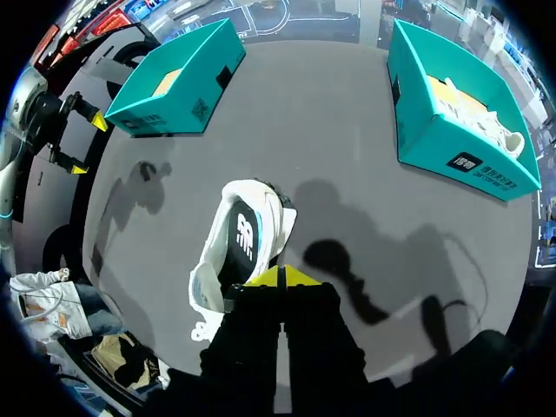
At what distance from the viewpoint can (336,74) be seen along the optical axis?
331 mm

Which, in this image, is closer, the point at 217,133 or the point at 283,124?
the point at 283,124

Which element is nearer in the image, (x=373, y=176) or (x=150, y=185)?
(x=373, y=176)

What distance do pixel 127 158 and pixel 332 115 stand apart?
0.607 m

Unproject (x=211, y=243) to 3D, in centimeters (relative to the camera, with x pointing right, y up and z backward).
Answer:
(-8.8, -5.5, -21.5)

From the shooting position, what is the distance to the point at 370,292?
0.238 m

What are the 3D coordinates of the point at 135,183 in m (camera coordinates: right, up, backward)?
(-0.402, 0.045, -0.390)

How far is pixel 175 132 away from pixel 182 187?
0.154 metres

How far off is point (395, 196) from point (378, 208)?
0.127ft

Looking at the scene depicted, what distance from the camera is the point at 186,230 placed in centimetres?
32.3

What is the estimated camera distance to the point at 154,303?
1.001 ft

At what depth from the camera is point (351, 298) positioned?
0.795 feet

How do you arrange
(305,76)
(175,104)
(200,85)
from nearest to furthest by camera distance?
(175,104) → (200,85) → (305,76)

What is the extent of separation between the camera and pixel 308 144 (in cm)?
30.8

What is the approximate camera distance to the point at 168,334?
0.925 ft

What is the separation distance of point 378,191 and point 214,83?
0.407m

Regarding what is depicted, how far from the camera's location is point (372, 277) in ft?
0.796
